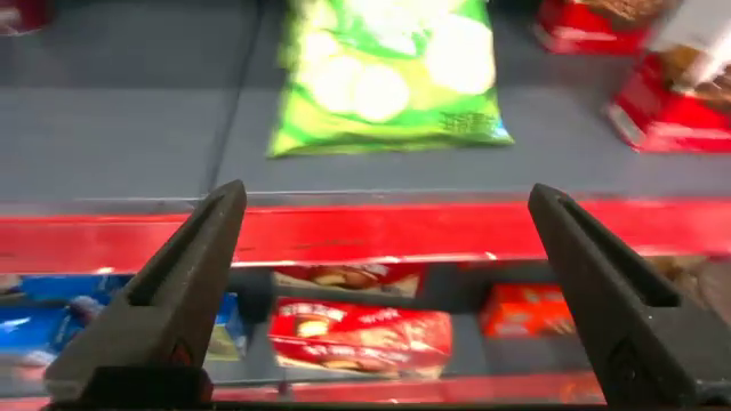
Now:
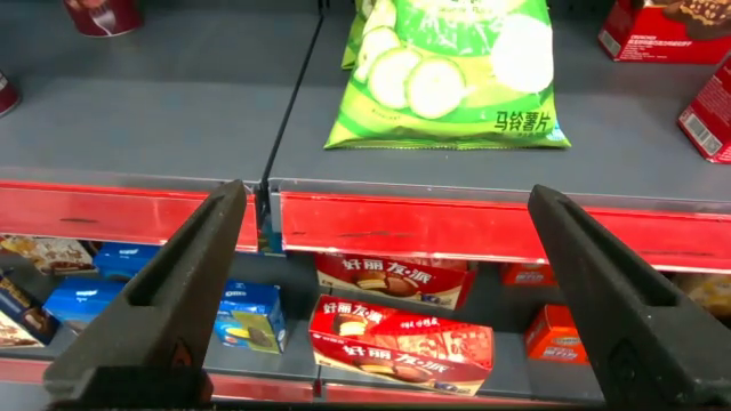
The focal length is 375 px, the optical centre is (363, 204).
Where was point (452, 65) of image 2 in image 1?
[396, 69]
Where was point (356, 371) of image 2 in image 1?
[321, 369]
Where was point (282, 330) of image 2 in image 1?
[241, 337]
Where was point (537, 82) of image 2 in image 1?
[480, 83]
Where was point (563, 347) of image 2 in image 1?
[515, 324]
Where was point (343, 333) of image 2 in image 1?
[304, 335]
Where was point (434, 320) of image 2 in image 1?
[394, 312]
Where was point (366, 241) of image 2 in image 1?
[317, 252]
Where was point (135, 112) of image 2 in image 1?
[51, 125]
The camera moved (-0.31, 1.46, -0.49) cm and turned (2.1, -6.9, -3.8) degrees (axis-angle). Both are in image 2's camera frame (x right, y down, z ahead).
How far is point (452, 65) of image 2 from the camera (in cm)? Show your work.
In image 1: (396, 69)
Lens distortion: small
Corrected for the turn = (396, 69) rotated by (-2.1, 6.9, 3.8) degrees = (450, 86)
Parallax in y = 86 - 65 = 21 px
Pixels from centre = 86 - 204 = -118 px
Depth = (focal length * move down - pixels from centre * move ahead) / parallax = (375 * 1.46 - (-118) * (-0.49)) / 21 = (547.5 - 57.82) / 21 = 489.68 / 21 = 23.3 cm
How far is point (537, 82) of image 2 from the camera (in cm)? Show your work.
In image 1: (480, 83)
Lens distortion: small
Corrected for the turn = (480, 83) rotated by (-2.1, 6.9, 3.8) degrees = (538, 102)
Parallax in y = 102 - 82 = 20 px
Pixels from centre = 102 - 204 = -102 px
Depth = (focal length * move down - pixels from centre * move ahead) / parallax = (375 * 1.46 - (-102) * (-0.49)) / 20 = (547.5 - 49.98) / 20 = 497.52 / 20 = 24.9 cm
